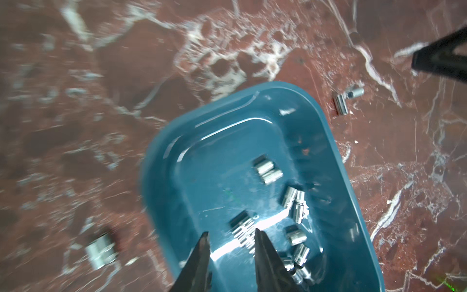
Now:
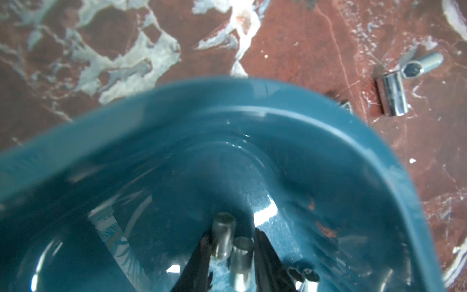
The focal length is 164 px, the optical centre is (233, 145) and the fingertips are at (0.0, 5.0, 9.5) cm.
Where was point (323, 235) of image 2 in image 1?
[305, 156]
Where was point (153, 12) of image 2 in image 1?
[237, 61]
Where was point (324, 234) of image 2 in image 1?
[305, 154]
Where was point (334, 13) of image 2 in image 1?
[312, 67]
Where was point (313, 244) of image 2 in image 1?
[301, 171]
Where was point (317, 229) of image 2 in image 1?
[302, 155]
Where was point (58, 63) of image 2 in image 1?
[200, 77]
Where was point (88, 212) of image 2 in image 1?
[202, 138]
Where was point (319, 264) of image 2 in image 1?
[305, 184]
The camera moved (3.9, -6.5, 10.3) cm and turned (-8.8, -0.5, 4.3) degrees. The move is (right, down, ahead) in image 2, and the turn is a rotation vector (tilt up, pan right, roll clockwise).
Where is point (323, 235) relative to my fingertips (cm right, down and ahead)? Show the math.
Match in image 1: (305, 156)
Lens distortion: small
Without the rotation = (305, 156) rotated by (8.8, 0.5, -4.3) degrees = (307, 125)
Disparity in y = 125 - 235 = -110 px
Pixels from centre = 125 - 145 = -20 px
Depth = (focal length * move down - pixels from centre * move ahead) / disparity = (164 * (-6.5) - (-20) * 10.3) / (-110) = (-1066 - (-206)) / (-110) = -860 / (-110) = 7.8 cm
Right of the camera ~ 4.3 cm
Down from the camera ~ 4.0 cm
Offset = (right, down, depth) - fingertips = (4.3, 4.0, 7.8) - (0.0, 5.0, 9.5) = (4.3, -1.0, -1.7) cm
Between the fingers? maybe
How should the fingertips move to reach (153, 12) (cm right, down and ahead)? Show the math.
Match in image 1: (237, 61)
Lens distortion: small
Without the rotation = (237, 61) rotated by (8.8, 0.5, -4.3) degrees = (231, 26)
Disparity in x = 231 - 153 = 78 px
Pixels from centre = 231 - 233 = -2 px
Depth = (focal length * move right - pixels from centre * move ahead) / disparity = (164 * 3.9 - (-2) * 10.3) / 78 = (639.6 - (-20.6)) / 78 = 660.2 / 78 = 8.5 cm
Right of the camera ~ -4.1 cm
Down from the camera ~ -6.4 cm
Offset = (right, down, depth) - fingertips = (-4.1, -6.4, 8.5) - (0.0, 5.0, 9.5) = (-4.1, -11.4, -1.0) cm
Between the fingers? no
